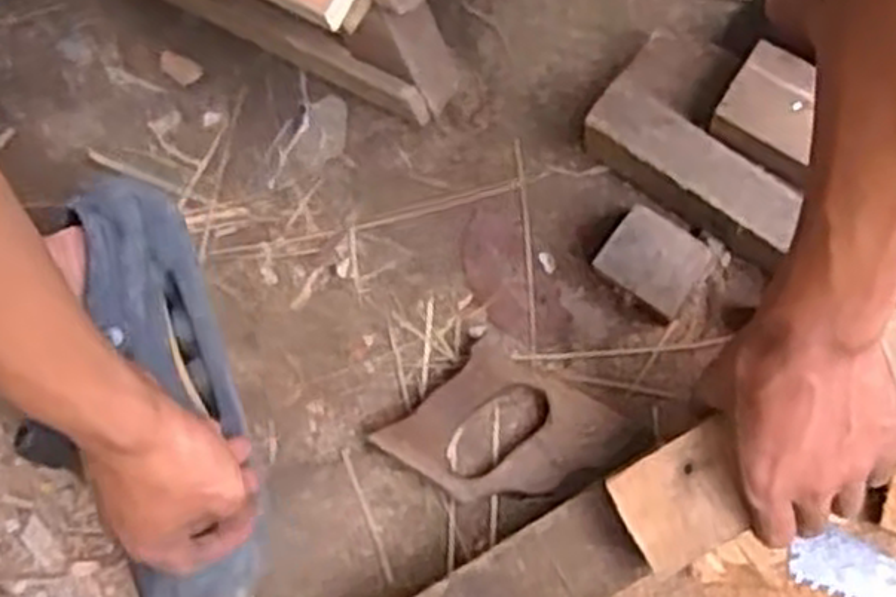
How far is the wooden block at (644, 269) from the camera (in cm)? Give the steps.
Opposite edges: (618, 223), (702, 282)
Physical size ≈ 6.6 cm
Apparent size = √((702 − 618)² + (282 − 223)²) = 103 px
Focal length ≈ 1080 px
Depth = focal length × physical size / apparent size = 1080 × 6.6 / 103 = 69.2 cm
